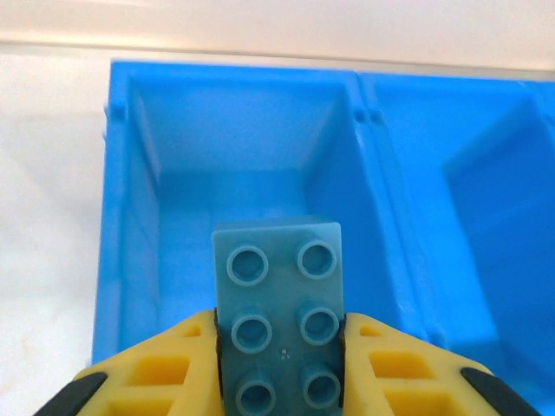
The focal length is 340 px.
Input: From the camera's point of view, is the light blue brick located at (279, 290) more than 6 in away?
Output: no
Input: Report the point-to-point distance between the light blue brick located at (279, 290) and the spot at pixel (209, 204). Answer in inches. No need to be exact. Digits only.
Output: 8
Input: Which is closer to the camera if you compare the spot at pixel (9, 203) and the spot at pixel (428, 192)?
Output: spot at pixel (9, 203)
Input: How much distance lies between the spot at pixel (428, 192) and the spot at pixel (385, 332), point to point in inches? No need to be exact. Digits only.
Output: 11
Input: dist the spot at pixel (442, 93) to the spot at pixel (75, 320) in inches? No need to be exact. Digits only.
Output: 12
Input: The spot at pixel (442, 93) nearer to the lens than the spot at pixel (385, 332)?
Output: no
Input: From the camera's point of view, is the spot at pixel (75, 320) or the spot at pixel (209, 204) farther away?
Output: spot at pixel (209, 204)
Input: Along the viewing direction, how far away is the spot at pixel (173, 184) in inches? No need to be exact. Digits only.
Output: 11
